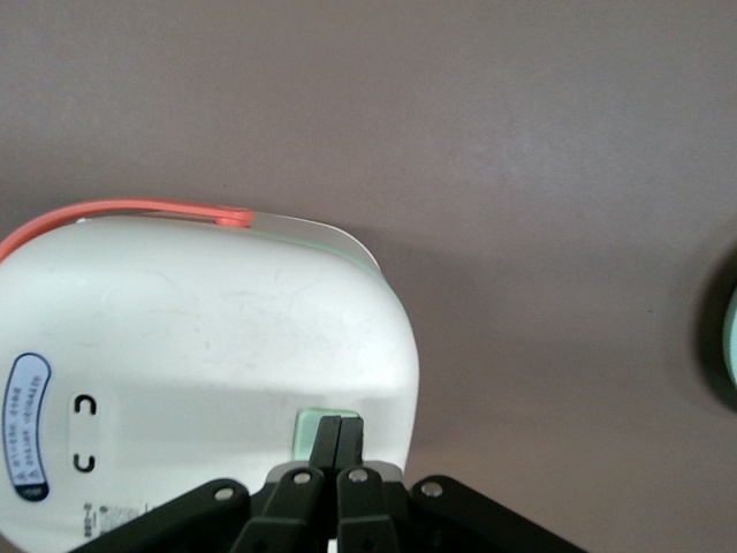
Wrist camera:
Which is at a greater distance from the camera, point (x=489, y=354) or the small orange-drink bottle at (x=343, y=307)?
No small orange-drink bottle in view
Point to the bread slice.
Not found
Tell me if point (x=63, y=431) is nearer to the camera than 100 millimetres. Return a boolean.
False
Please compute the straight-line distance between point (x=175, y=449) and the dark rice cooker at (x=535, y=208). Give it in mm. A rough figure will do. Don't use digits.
Can't see any dark rice cooker
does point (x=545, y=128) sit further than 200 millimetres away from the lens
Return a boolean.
True
